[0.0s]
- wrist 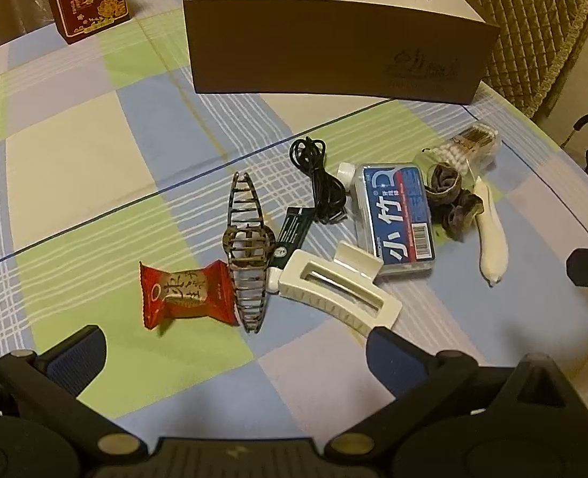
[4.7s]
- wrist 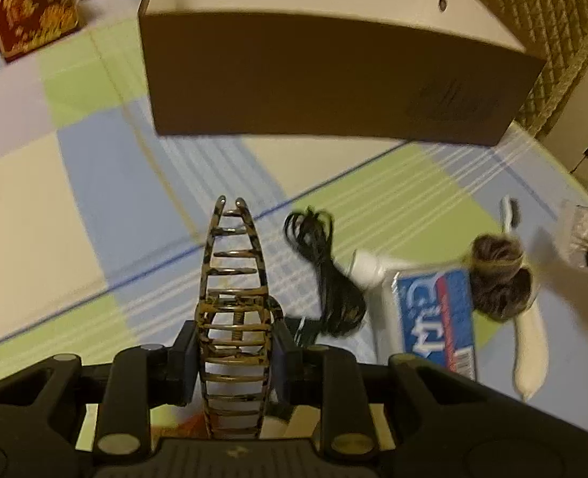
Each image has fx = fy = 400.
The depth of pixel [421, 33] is 25 cm.
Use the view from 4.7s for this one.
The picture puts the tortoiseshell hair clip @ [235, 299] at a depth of 14 cm.
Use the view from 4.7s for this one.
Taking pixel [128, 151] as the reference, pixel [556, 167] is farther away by 8 cm.
